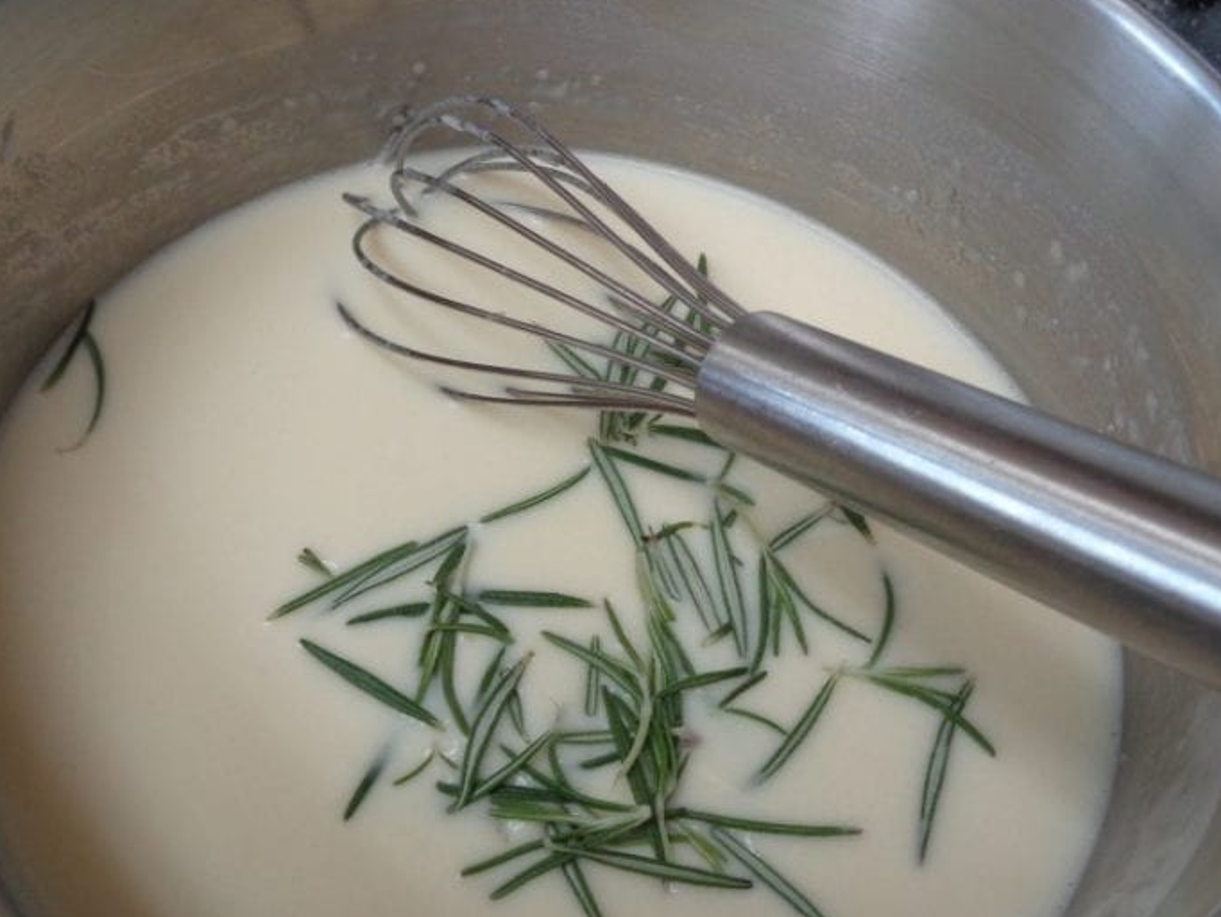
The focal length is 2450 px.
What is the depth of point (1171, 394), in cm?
36.3
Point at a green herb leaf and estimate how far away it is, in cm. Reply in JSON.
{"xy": [369, 685], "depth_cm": 34.9}
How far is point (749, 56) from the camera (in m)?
0.394
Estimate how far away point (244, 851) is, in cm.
34.0
